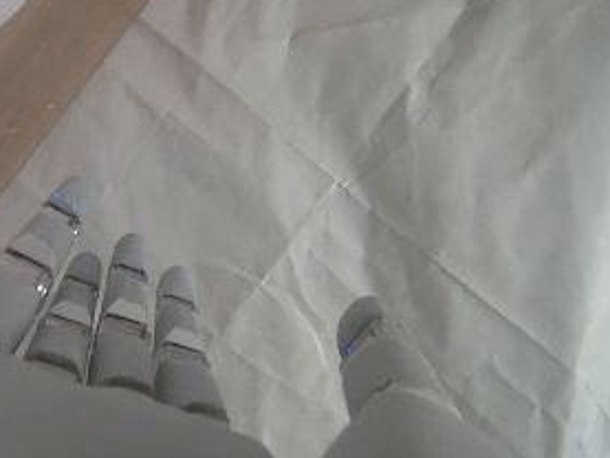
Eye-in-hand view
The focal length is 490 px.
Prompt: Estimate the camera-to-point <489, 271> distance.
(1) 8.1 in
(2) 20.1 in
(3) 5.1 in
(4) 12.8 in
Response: 2

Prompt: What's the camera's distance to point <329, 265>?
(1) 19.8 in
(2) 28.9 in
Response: 1

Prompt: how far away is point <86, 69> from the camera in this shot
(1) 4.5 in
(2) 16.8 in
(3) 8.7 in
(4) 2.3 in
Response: 2

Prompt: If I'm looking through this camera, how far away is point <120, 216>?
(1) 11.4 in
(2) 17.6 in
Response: 2

